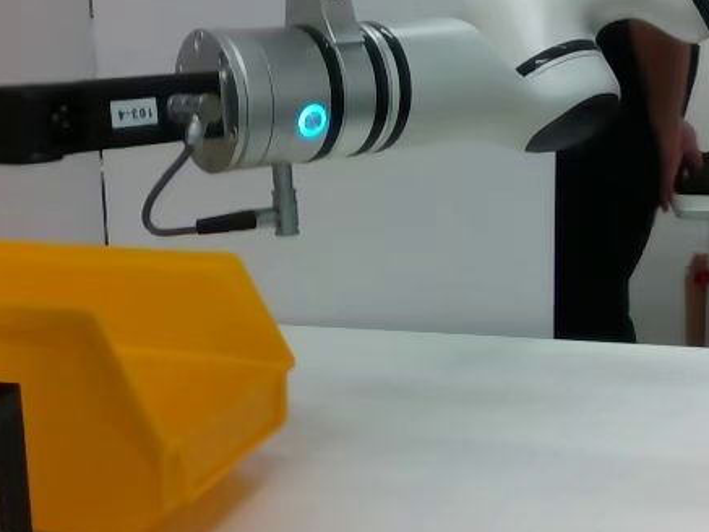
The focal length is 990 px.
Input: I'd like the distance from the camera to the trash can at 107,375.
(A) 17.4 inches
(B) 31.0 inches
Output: A
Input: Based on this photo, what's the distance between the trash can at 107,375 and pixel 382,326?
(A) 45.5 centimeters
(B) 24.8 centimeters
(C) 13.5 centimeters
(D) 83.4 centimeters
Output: A
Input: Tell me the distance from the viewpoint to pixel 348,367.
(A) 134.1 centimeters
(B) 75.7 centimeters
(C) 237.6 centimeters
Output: B
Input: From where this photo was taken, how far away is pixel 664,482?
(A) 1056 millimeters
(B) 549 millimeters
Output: B
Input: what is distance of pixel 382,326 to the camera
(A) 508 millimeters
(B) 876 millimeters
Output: B
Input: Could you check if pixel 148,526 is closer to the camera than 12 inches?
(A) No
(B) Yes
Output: A
